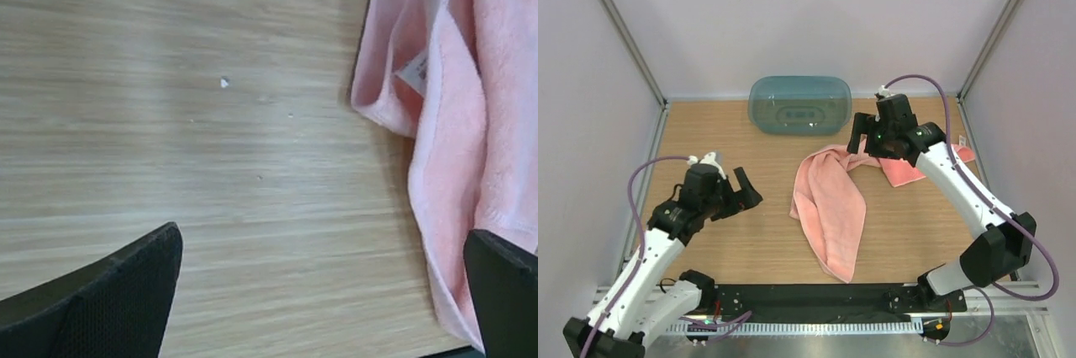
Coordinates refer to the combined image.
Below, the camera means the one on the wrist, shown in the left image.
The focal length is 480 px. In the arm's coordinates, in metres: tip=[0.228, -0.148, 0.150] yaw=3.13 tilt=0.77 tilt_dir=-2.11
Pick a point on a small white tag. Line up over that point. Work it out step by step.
Small white tag: pixel (411, 71)
Where the gripper would land: (217, 159)
Error right in the picture ≈ 0.115 m
Error up in the picture ≈ 0.049 m
Picture right, in the arm's axes = (cos(yaw), sin(yaw)) = (cos(3.13), sin(3.13)) = (-1.000, 0.012)
Picture up, in the arm's axes = (-sin(yaw), cos(yaw)) = (-0.012, -1.000)
Move = error right × picture right + error up × picture up = 0.115 × (-1.000, 0.012) + 0.049 × (-0.012, -1.000) = (-0.116, -0.048) m
New position = tip + move = (0.228, -0.148) + (-0.116, -0.048) = (0.112, -0.196) m
Length of the move = √((-0.116)² + (-0.048)²) = 0.126 m
Lined up before moving (within 0.02 m)? 0.126 ≥ 0.02, so no
